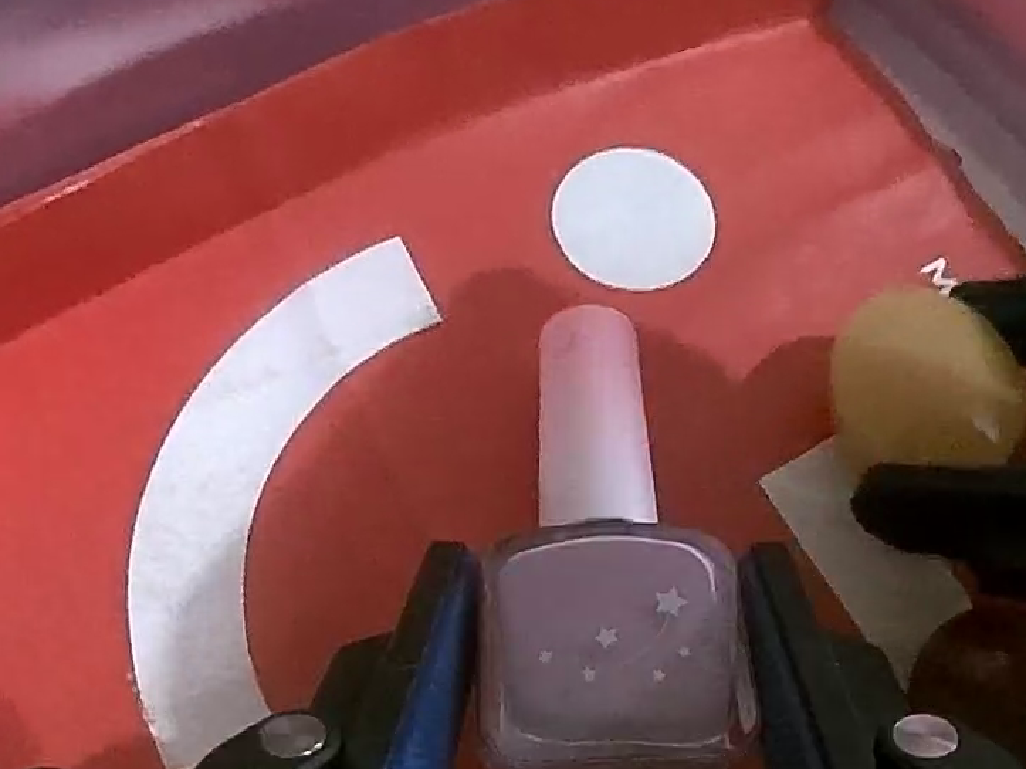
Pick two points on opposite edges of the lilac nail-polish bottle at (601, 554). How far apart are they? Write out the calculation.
Physical size ≈ 3.2 cm
Edge pixels: (486, 559), (727, 549)
Size in pixels = √((727 − 486)² + (559 − 549)²) = 241 px
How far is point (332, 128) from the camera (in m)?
0.153
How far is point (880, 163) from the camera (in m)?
0.186
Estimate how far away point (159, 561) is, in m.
0.127
